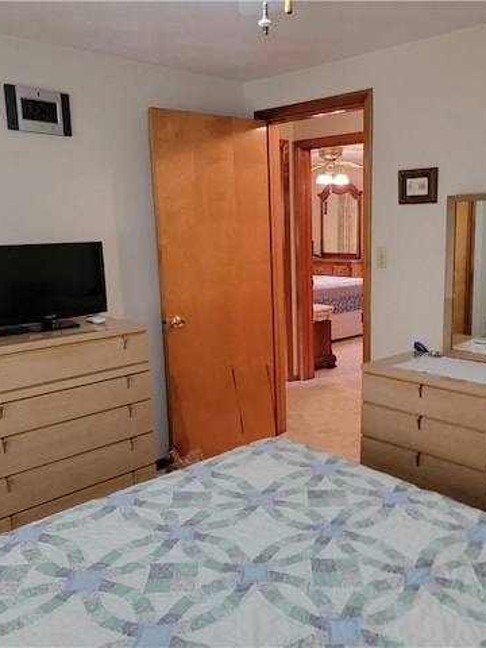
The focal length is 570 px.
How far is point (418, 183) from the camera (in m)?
2.916
